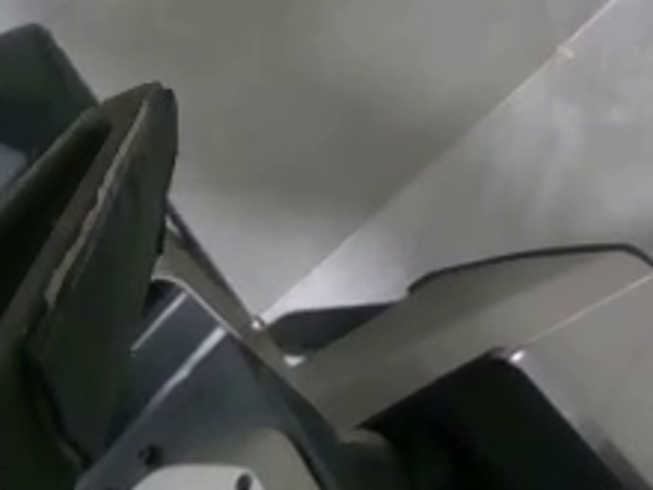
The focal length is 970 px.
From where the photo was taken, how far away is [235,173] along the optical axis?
3.445ft

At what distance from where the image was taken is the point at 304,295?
46.87 inches

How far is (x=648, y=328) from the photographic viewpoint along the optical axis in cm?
59.8

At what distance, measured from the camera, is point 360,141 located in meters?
1.066

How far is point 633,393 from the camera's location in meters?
0.587

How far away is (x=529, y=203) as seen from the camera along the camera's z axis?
1.032 meters

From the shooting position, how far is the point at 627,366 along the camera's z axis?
59.5cm

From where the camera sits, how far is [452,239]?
3.609 feet
